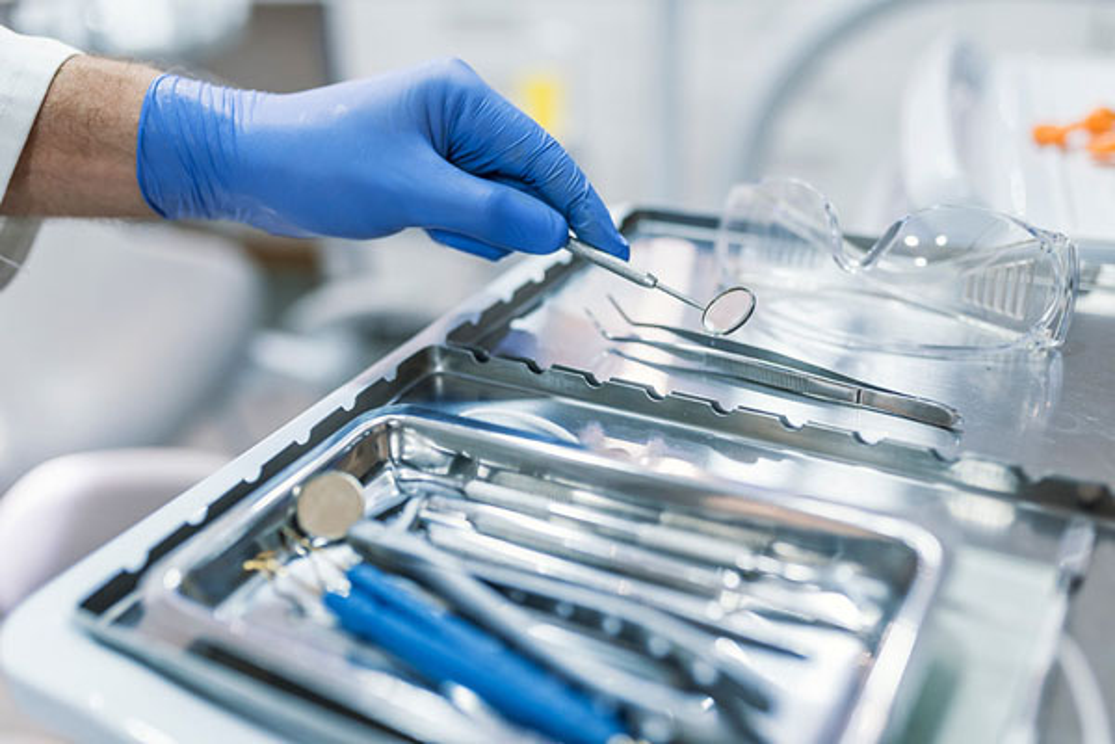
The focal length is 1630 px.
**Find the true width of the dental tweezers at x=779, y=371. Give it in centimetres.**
About 1.1 centimetres.

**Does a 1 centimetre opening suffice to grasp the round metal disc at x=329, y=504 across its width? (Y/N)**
N.

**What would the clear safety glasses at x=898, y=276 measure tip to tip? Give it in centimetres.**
About 14.3 centimetres.

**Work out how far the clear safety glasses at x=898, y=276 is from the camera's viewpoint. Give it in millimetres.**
About 653 millimetres.

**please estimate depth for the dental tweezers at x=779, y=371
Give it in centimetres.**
About 59.2 centimetres.

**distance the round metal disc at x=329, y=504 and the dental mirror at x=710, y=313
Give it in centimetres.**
About 18.7 centimetres.

